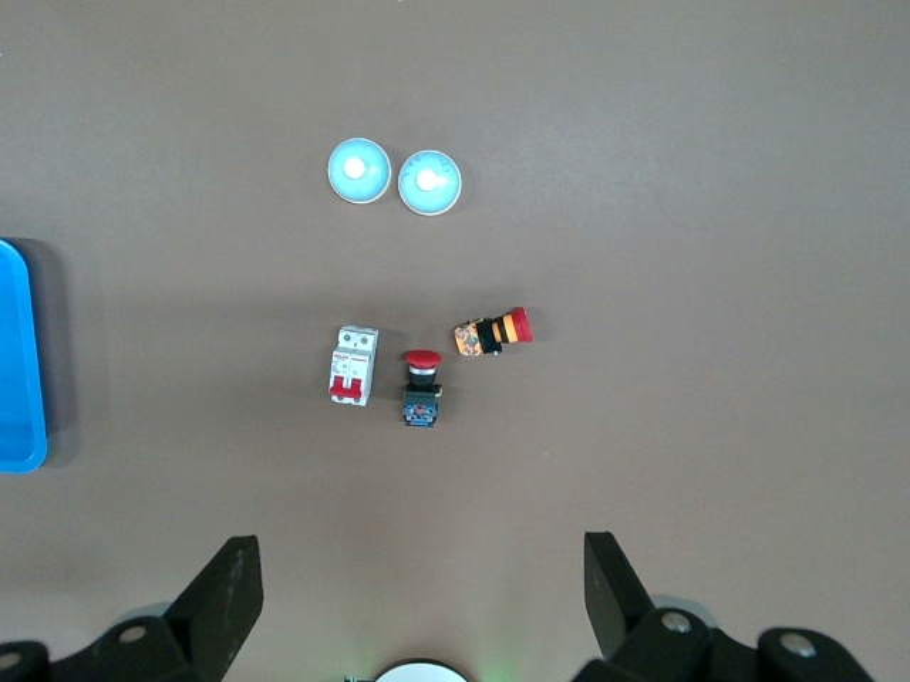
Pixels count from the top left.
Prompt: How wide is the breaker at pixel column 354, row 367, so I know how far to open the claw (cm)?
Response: approximately 4.0 cm

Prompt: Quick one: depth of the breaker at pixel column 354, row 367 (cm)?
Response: approximately 54.2 cm

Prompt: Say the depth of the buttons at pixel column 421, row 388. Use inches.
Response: approximately 23.1 in

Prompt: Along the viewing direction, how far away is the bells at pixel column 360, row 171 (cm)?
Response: approximately 52.1 cm

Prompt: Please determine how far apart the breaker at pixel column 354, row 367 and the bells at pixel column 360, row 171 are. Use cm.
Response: approximately 18.8 cm

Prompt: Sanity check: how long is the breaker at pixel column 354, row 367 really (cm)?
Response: approximately 7.7 cm

